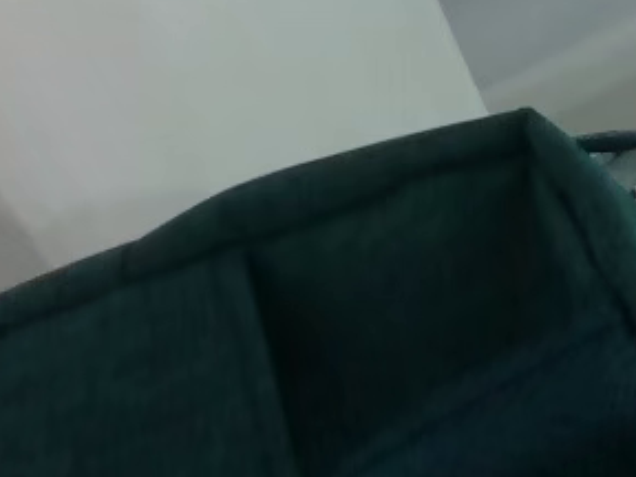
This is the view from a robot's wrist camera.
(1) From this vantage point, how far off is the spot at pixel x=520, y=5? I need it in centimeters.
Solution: about 111.2 cm
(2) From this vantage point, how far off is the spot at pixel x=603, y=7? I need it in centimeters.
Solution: about 121.4 cm
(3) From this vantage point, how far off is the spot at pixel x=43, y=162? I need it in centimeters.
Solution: about 38.4 cm
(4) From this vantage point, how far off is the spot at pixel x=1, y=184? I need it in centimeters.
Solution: about 36.4 cm
